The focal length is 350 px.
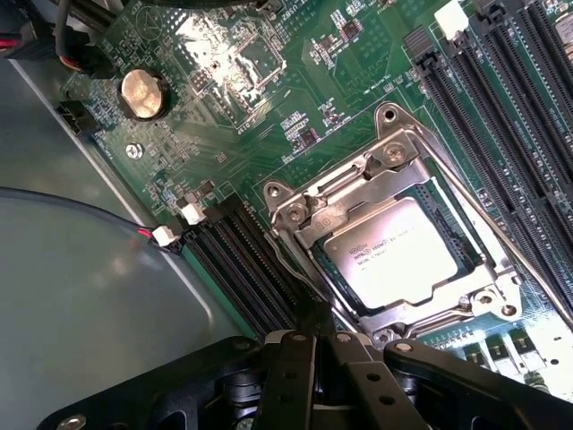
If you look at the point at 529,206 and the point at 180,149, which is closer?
the point at 529,206

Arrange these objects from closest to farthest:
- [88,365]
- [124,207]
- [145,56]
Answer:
[88,365] < [145,56] < [124,207]

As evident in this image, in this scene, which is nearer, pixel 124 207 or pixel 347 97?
pixel 347 97

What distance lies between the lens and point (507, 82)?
0.376 feet

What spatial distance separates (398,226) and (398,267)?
0.018m

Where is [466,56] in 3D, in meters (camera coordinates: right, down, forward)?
(0.058, -0.053, 0.113)

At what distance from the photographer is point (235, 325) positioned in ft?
0.620

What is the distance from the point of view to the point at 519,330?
0.148m

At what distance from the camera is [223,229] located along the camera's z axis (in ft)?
0.539

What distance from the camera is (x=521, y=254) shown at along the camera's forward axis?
0.439ft

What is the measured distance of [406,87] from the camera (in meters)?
0.126

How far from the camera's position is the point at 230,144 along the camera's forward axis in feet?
0.502

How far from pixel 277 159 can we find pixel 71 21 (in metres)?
0.119

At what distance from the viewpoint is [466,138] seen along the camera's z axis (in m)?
0.124

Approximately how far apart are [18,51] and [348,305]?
0.542 feet

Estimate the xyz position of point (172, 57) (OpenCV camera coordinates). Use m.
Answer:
(-0.047, -0.067, 0.146)
